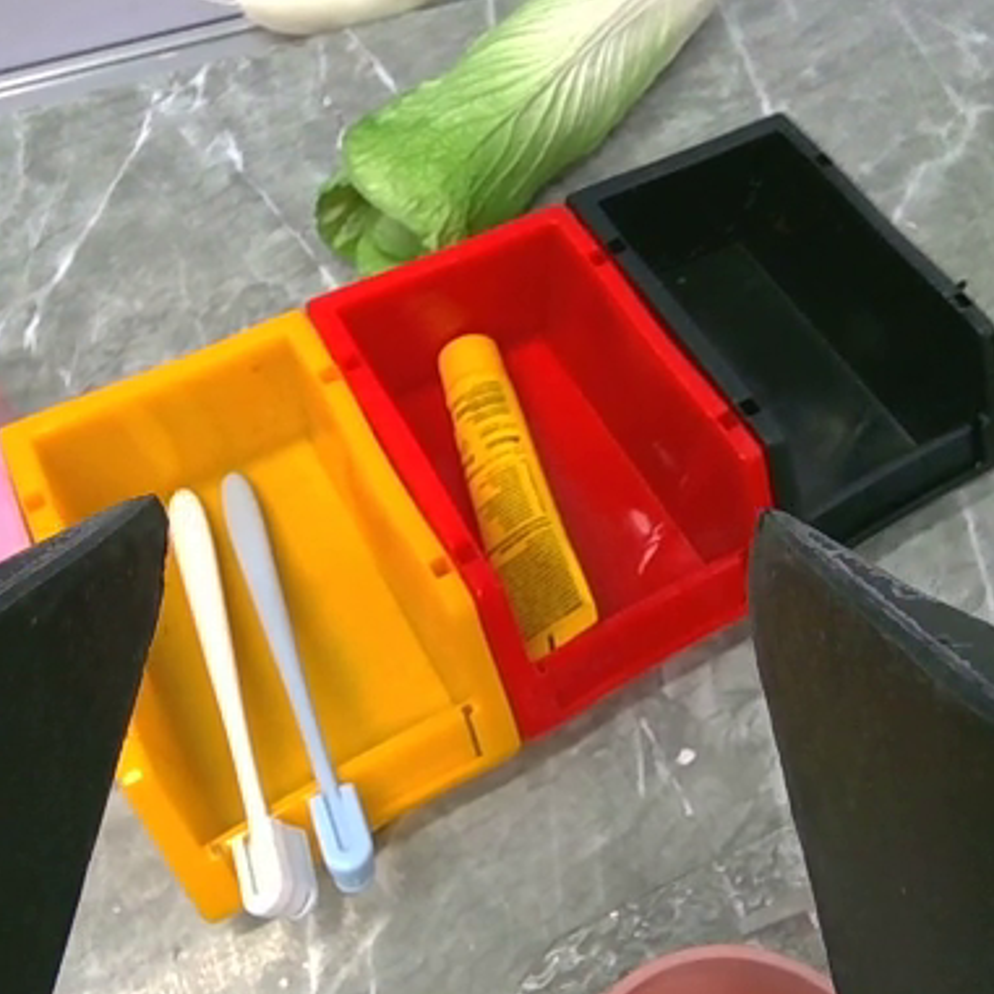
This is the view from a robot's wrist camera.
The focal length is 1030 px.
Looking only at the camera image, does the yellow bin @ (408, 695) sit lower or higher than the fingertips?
Lower
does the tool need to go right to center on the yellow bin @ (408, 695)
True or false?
False
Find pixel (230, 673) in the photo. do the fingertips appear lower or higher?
Higher
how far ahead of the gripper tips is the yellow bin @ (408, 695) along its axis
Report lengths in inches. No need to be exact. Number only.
3
